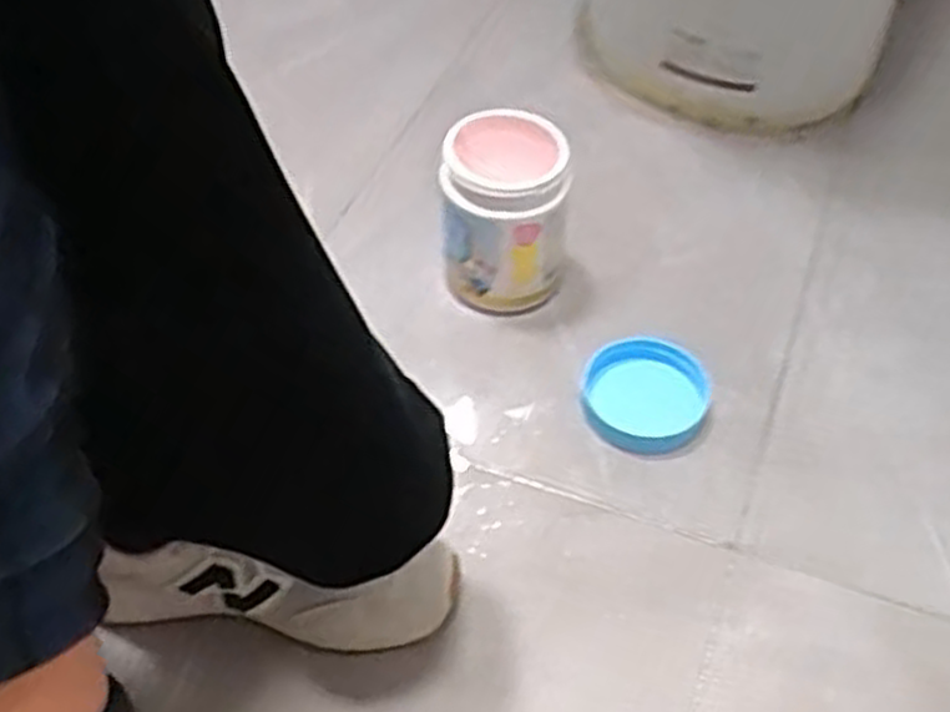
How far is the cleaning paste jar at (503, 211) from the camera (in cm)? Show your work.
Edges: (503, 108), (503, 315)
Real size ≈ 15.5 cm
Apparent size = 315 - 108 = 207 px
Focal length ≈ 950 px
Depth = focal length · real size / apparent size = 950 · 15.5 / 207 = 71.1 cm
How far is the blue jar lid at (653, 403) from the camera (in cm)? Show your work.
Edges: (579, 396), (711, 396)
Real size ≈ 9.8 cm
Apparent size = 711 - 579 = 132 px
Depth = focal length · real size / apparent size = 950 · 9.8 / 132 = 70.5 cm
